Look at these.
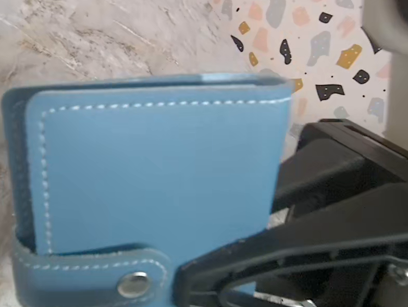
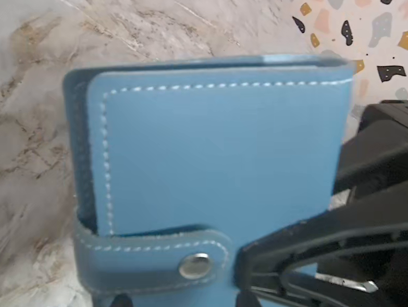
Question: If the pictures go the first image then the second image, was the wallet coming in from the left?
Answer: Yes

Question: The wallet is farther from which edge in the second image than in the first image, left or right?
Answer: Left

